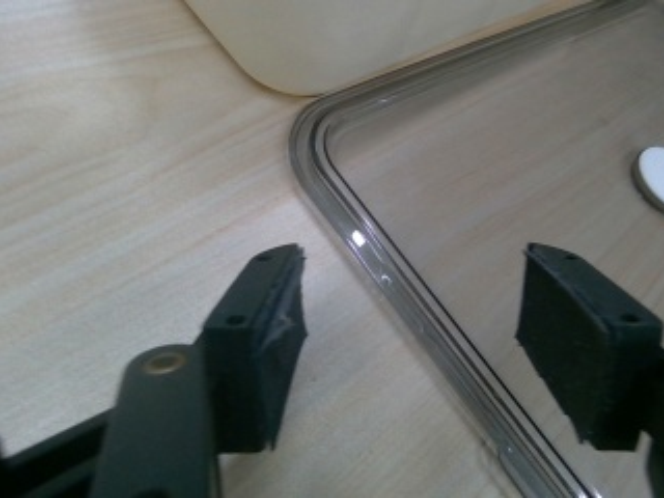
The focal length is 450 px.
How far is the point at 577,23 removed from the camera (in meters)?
0.24

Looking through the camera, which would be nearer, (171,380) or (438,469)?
(171,380)

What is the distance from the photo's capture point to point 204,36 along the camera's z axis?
0.575 feet

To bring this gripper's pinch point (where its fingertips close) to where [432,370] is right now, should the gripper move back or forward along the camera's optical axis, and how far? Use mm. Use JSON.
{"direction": "forward", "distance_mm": 25}

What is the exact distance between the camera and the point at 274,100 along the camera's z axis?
0.554 ft

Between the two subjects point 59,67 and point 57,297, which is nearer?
point 57,297

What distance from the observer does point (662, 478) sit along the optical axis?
63 millimetres

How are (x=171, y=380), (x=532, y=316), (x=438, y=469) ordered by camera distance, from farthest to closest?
(x=438, y=469) → (x=532, y=316) → (x=171, y=380)

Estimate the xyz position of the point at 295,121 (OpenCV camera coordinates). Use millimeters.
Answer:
(-13, -47, 167)

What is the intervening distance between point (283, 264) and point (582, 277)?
0.06 metres

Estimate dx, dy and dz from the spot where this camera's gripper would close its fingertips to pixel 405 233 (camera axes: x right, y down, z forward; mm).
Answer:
(7, -13, 44)

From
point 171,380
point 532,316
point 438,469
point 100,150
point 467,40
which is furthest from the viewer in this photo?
point 467,40

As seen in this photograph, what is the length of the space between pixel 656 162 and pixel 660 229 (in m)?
0.03

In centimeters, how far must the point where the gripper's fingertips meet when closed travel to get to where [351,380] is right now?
3.8

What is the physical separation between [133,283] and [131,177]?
0.115ft

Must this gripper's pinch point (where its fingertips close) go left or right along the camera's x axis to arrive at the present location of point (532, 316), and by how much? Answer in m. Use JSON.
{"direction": "right", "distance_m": 0.023}

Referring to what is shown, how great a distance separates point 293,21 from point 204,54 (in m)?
0.05

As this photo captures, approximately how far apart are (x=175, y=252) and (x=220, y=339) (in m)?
0.07

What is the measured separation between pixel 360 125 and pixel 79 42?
0.332 feet

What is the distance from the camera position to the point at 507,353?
14.5 cm

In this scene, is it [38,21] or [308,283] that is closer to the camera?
[308,283]

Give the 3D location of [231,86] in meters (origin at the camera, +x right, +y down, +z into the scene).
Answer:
(-0.036, -0.060, 0.168)

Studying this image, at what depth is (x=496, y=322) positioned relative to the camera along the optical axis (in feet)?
0.49

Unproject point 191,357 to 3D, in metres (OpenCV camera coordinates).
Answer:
(-0.021, 0.016, 0.069)

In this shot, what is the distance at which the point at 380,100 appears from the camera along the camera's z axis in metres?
0.18

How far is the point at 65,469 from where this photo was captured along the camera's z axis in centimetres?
6.5

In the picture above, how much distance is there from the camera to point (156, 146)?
15.1 cm
